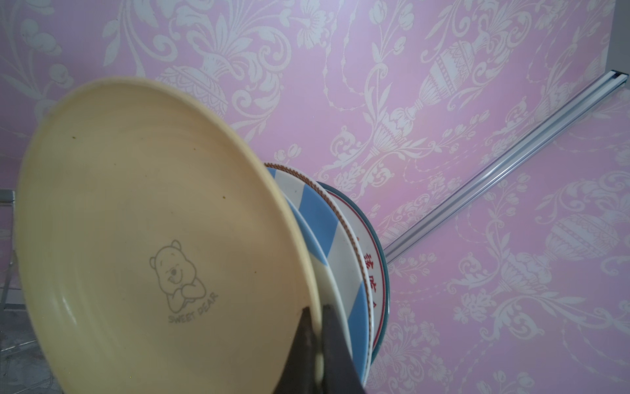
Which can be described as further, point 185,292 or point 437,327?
point 437,327

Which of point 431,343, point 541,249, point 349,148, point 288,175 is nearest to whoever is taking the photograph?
point 288,175

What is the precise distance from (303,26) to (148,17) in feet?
0.518

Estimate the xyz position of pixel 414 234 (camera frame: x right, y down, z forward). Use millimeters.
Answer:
(280, 113, 631)

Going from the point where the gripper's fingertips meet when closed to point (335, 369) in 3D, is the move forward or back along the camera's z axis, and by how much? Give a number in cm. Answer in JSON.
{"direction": "back", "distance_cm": 3.4}

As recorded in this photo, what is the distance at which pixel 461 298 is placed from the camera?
532mm

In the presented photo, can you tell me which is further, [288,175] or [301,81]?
[301,81]

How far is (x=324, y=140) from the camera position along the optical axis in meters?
0.368

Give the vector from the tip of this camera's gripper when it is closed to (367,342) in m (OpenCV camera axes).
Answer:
(0.031, 0.031, 0.033)

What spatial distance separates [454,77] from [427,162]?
16.5 centimetres

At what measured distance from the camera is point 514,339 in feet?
1.480

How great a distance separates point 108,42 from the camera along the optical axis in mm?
220

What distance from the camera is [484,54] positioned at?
1.184 ft

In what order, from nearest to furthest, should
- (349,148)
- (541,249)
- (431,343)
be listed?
(349,148), (541,249), (431,343)

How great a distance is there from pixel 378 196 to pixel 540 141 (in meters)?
0.391

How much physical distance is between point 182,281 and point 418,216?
1.968 feet

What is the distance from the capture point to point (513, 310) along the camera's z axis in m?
0.466

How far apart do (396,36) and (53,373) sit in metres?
0.434

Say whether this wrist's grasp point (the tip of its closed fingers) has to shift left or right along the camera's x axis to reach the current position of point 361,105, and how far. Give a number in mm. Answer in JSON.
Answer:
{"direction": "right", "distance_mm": 72}

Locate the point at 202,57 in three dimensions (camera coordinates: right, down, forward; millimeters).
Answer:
(-129, -143, 251)

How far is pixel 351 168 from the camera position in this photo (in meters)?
0.427

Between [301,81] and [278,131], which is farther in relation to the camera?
[278,131]

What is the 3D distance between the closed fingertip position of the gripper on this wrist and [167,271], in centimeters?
9.3

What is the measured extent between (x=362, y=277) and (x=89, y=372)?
0.175m

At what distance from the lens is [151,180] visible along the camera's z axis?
0.385ft

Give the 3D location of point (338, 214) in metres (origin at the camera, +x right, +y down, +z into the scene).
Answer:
(0.015, 0.014, 0.148)

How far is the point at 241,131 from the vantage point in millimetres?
316
